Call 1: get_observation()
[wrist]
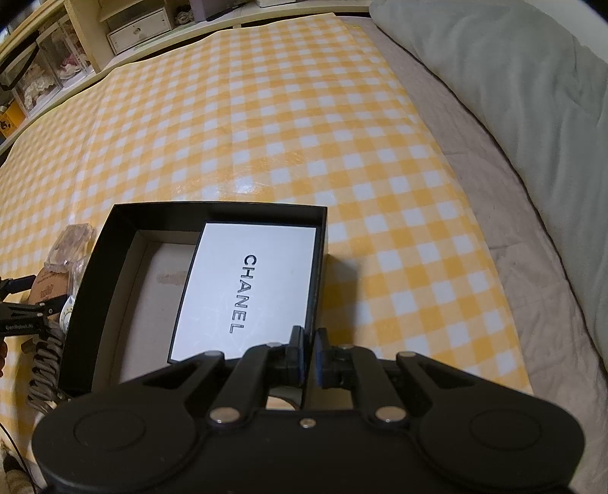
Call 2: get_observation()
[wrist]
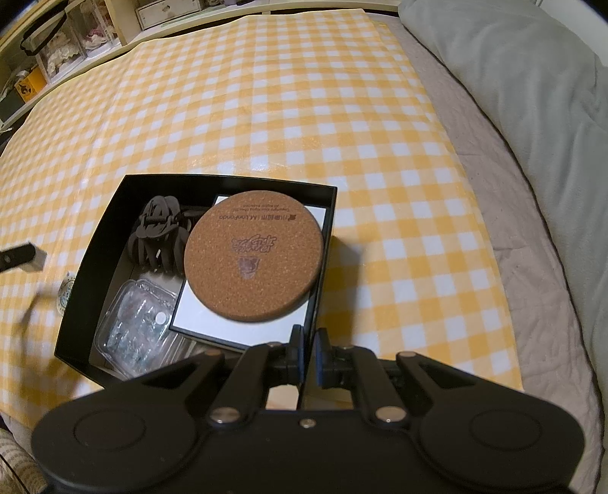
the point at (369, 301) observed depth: 22.5 cm
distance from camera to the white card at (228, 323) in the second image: 17.1 cm
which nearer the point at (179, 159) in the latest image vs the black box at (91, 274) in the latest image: The black box at (91, 274) in the latest image
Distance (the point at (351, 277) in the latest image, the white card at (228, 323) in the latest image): 10.9 cm
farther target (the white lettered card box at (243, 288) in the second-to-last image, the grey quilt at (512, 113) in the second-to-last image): The grey quilt
